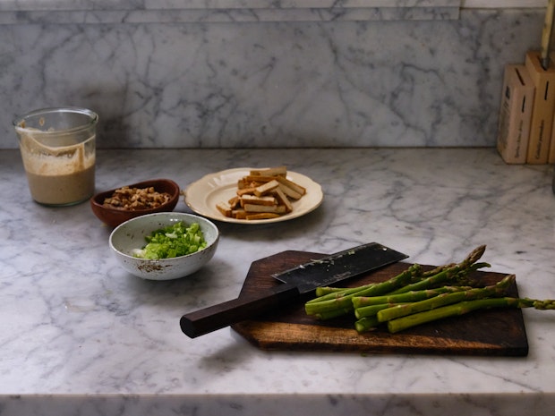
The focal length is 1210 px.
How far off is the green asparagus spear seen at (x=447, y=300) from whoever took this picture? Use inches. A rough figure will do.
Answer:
About 57 in.
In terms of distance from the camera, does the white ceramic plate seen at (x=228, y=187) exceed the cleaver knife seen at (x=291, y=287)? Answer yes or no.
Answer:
Yes
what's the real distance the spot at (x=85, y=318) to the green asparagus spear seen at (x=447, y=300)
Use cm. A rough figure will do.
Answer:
About 44 cm.
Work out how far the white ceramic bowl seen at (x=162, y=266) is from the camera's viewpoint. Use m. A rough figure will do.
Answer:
About 1.52 m from the camera.
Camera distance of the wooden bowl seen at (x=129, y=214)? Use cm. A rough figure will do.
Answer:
167 cm, roughly.
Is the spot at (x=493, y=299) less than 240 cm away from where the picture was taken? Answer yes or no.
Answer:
Yes
